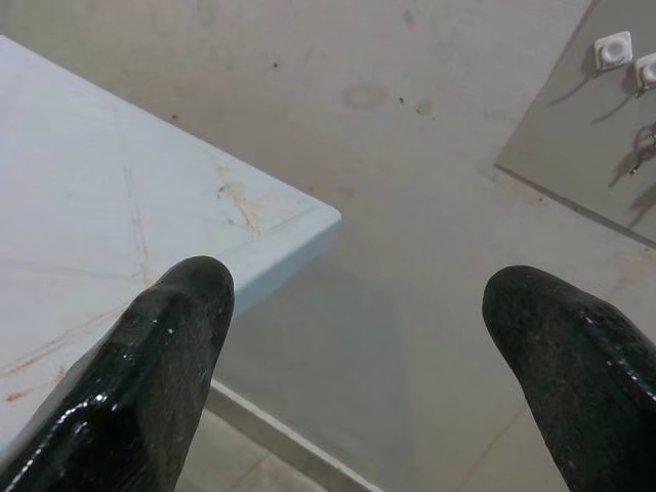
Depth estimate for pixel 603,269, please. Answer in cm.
67.1 cm

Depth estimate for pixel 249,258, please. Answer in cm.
41.4 cm

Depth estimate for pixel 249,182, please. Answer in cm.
58.2 cm

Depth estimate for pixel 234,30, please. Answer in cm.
79.5 cm

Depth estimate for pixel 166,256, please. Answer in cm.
35.6 cm

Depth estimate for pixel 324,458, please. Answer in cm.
100.5 cm

